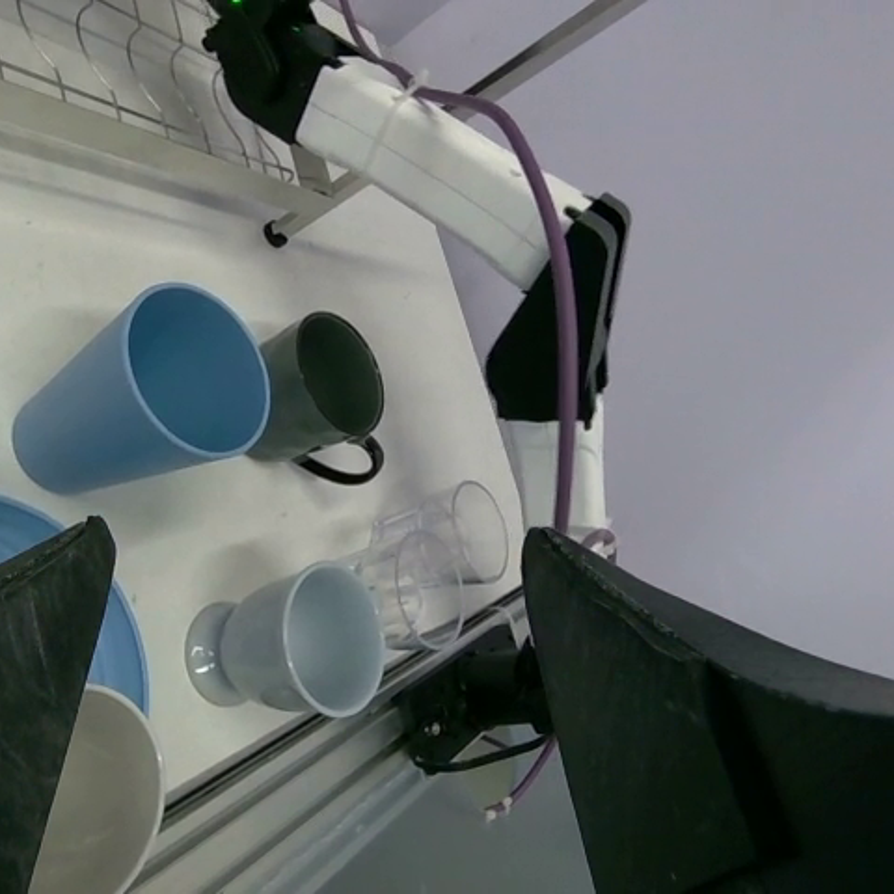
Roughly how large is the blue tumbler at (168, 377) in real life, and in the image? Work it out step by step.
True size ≈ 13.5 cm
Endpoints: (19, 414), (259, 355)
Apparent size = √((259 - 19)² + (414 - 355)²) = 247 px
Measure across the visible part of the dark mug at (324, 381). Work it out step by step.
True size ≈ 12.0 cm
Endpoints: (313, 474), (333, 315)
Apparent size = √((333 - 313)² + (474 - 315)²) = 160 px
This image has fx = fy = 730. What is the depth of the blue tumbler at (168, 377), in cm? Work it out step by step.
Distance = focal length × true size / apparent size = 730 × 13.5 / 247 = 39.9 cm
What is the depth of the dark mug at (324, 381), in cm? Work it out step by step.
Distance = focal length × true size / apparent size = 730 × 12.0 / 160 = 54.8 cm
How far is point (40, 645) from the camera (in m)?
0.114
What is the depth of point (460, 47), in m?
0.908
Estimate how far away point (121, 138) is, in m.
0.445
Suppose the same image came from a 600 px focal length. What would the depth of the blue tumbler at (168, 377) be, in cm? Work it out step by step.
Distance = focal length × true size / apparent size = 600 × 13.5 / 247 = 32.8 cm
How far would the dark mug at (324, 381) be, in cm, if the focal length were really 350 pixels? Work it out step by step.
Distance = focal length × true size / apparent size = 350 × 12.0 / 160 = 26.2 cm
